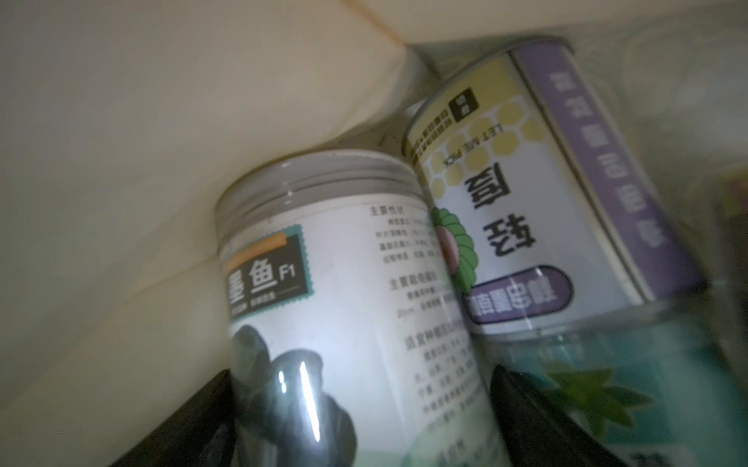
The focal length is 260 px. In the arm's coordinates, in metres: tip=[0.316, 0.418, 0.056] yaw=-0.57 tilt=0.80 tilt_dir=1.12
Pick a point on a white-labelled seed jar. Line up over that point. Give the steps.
White-labelled seed jar: pixel (344, 303)
Where the gripper would land: (368, 381)
Offset right in the image ≈ -0.002 m
Offset up in the image ≈ 0.022 m
Image right, in the arm's axes = (cos(yaw), sin(yaw)) = (cos(-0.57), sin(-0.57)) = (0.842, -0.540)
Image up, in the arm's axes = (-sin(yaw), cos(yaw)) = (0.540, 0.842)
Move = offset right * image right + offset up * image up = -0.002 * (0.842, -0.540) + 0.022 * (0.540, 0.842) = (0.010, 0.020) m
New position = tip + move = (0.316, 0.418) + (0.010, 0.020) = (0.326, 0.438) m
Distance to move = sqrt(0.010^2 + 0.020^2) = 0.022 m
Lined up before moving (within 0.02 m)? 0.022 >= 0.02, so no
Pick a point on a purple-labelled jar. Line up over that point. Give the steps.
Purple-labelled jar: pixel (526, 202)
Where the gripper would land: (368, 381)
Offset right in the image ≈ 0.052 m
Offset up in the image ≈ 0.051 m
Image right, in the arm's axes = (cos(yaw), sin(yaw)) = (cos(-0.57), sin(-0.57)) = (0.842, -0.540)
Image up, in the arm's axes = (-sin(yaw), cos(yaw)) = (0.540, 0.842)
Move = offset right * image right + offset up * image up = 0.052 * (0.842, -0.540) + 0.051 * (0.540, 0.842) = (0.071, 0.015) m
New position = tip + move = (0.316, 0.418) + (0.071, 0.015) = (0.387, 0.433) m
Distance to move = sqrt(0.071^2 + 0.015^2) = 0.073 m
Lined up before moving (within 0.02 m)? 0.073 >= 0.02, so no
